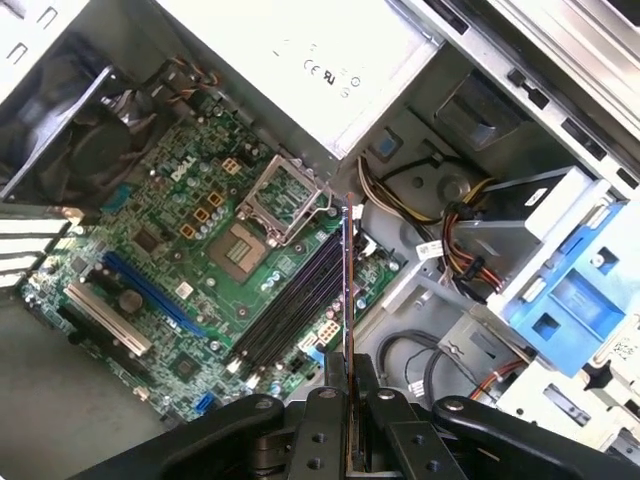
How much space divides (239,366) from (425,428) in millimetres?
268

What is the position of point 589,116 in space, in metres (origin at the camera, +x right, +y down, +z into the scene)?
(0.129, -0.061, 0.188)

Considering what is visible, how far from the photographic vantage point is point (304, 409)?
0.104m

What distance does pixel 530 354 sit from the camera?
0.700ft

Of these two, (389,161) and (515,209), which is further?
(389,161)

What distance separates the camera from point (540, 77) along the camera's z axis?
18.9cm

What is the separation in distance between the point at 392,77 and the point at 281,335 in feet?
0.752

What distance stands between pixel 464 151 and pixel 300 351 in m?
0.224

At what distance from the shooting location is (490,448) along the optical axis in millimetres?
94

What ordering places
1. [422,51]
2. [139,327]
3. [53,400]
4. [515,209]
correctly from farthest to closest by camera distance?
[139,327], [53,400], [515,209], [422,51]

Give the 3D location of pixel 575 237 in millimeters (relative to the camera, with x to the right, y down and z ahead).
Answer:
(130, -3, 199)

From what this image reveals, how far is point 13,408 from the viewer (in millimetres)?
264

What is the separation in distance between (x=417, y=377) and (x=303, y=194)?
19.4cm

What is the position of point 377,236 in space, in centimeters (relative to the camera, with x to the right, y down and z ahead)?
(5.1, -0.7, 35.5)

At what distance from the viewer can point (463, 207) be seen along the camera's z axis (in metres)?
0.284

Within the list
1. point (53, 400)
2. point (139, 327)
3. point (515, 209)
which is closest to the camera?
point (515, 209)

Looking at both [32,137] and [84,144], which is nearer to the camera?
[32,137]

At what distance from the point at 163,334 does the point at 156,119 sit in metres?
0.185

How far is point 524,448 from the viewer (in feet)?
0.285

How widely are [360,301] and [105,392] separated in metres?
0.230

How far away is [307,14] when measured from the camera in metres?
0.199

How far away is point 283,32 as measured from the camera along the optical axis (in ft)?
0.654

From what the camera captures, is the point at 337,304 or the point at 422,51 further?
the point at 337,304
